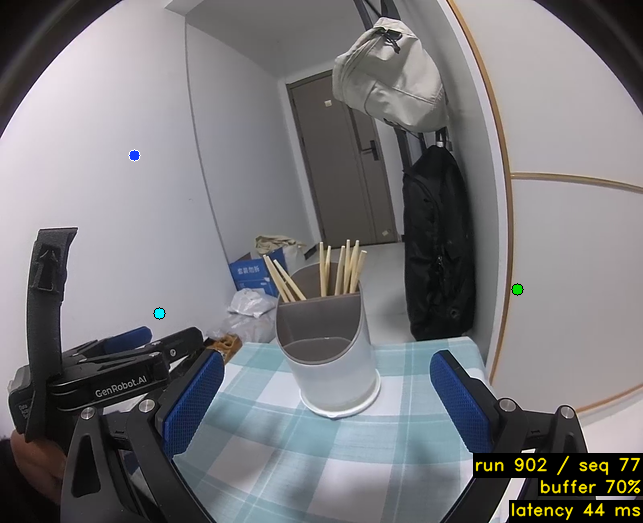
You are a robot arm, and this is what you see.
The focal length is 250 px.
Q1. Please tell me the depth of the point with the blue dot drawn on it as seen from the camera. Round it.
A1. ~83 cm

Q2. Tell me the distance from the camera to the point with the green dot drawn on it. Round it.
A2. ~30 cm

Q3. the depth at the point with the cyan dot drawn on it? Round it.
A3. ~100 cm

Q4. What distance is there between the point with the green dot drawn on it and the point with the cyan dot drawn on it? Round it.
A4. ~133 cm

